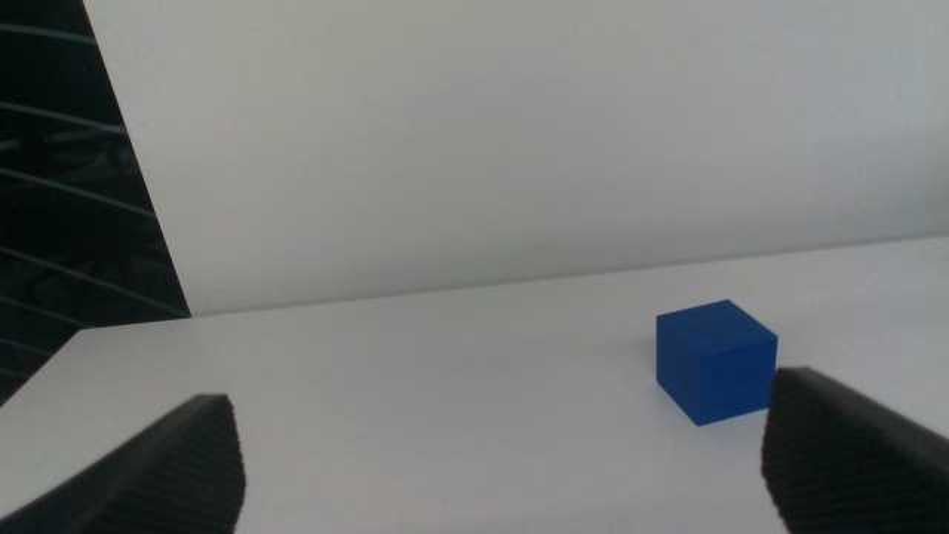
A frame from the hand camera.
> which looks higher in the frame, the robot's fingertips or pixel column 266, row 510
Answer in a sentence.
The robot's fingertips are higher in the frame.
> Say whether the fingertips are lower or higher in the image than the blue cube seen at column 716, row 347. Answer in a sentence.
The fingertips are lower in the image.
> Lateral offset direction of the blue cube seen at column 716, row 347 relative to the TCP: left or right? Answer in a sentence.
Compared with the jaws, the blue cube seen at column 716, row 347 is off to the right.
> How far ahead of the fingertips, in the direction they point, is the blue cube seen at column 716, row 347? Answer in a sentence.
The blue cube seen at column 716, row 347 lies ahead of the gripper tips, along the gripper axis, by 24.2 cm.
